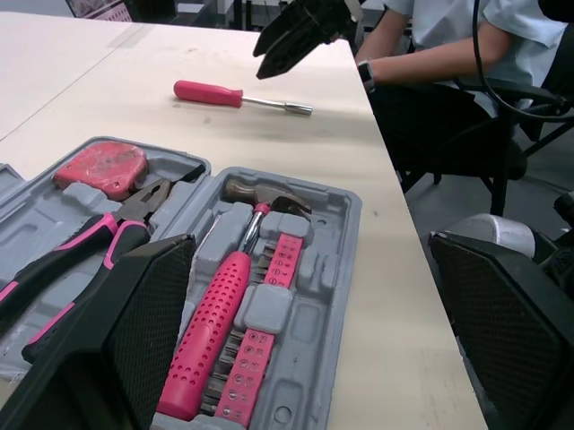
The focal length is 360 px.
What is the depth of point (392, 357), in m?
0.204
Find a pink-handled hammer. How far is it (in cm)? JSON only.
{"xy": [223, 313], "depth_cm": 19.7}
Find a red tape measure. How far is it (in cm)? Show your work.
Position in the image: (99, 168)
Opposite edges: (70, 160), (145, 177)
Size in pixels = sqrt((145 - 70)^2 + (177 - 160)^2) = 77 px
Actual size ≈ 6.0 cm
Depth = focal length * actual size / size in pixels = 360 * 6.0 / 77 = 28.1 cm
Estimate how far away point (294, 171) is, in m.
0.338
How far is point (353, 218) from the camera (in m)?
0.267
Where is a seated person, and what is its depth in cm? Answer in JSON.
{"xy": [448, 44], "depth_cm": 80.6}
